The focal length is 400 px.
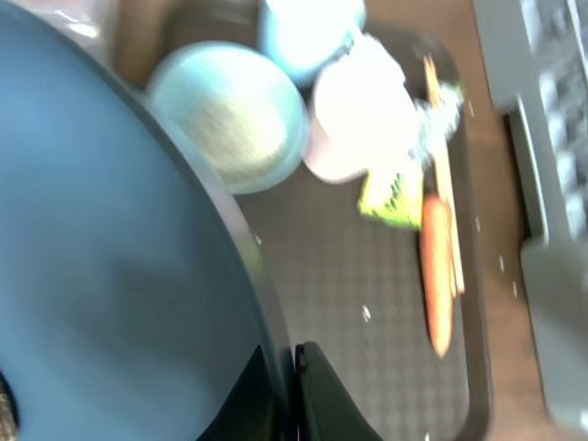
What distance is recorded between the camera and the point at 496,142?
42.6 centimetres

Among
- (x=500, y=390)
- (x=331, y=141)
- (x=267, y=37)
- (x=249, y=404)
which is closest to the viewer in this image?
(x=249, y=404)

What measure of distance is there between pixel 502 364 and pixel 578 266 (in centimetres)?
11.1

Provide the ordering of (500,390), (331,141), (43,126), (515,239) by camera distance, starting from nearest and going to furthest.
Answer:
(43,126) < (331,141) < (500,390) < (515,239)

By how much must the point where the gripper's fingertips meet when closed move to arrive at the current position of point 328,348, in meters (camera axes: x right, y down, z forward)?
(0.031, 0.072, 0.233)

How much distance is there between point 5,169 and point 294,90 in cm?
24.0

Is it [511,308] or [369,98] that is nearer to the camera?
[369,98]

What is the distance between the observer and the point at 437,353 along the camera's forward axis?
1.150 ft

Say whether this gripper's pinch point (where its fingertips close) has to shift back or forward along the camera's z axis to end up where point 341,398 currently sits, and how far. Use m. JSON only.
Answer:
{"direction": "back", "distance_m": 0.028}

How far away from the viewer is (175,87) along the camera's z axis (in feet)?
1.031

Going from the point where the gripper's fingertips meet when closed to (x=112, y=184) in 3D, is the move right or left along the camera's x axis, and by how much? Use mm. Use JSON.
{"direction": "left", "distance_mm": 46}

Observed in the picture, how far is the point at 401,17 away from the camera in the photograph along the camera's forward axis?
430mm

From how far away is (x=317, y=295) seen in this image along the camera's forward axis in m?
0.336

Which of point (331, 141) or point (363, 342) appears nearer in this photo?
point (331, 141)

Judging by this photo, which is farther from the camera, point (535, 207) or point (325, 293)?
point (535, 207)

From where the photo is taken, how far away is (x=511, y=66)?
1.351 ft

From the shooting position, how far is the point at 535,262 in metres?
0.383

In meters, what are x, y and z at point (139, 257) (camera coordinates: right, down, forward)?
(-0.043, 0.010, 0.109)

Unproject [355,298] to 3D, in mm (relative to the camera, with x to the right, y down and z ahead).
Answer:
(53, 67, 344)

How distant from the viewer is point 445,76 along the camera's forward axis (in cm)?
42.8

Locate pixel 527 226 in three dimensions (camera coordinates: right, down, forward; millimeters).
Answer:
(241, 6, 412)

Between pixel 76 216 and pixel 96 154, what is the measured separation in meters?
0.021

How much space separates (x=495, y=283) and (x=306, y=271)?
0.631 ft

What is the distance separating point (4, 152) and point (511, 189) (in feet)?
1.429

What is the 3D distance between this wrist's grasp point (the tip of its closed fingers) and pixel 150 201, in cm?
5.3

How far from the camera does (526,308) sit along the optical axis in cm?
39.0

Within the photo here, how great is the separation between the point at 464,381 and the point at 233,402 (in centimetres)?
34.6
